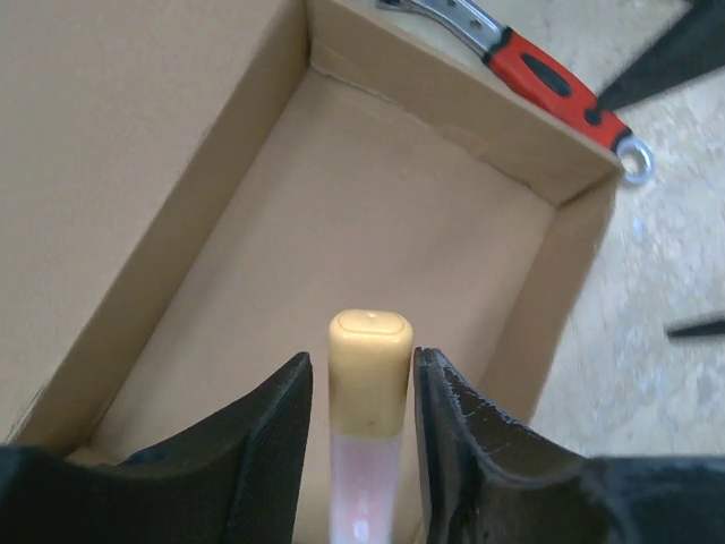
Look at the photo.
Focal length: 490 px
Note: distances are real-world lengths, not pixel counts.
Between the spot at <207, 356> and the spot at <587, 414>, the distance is 22.6 cm.
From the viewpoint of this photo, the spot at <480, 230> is 29.6 cm away.
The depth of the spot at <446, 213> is 29.5 cm.
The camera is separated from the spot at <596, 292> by 30.2 cm.
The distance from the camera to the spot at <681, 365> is 30.2 cm.
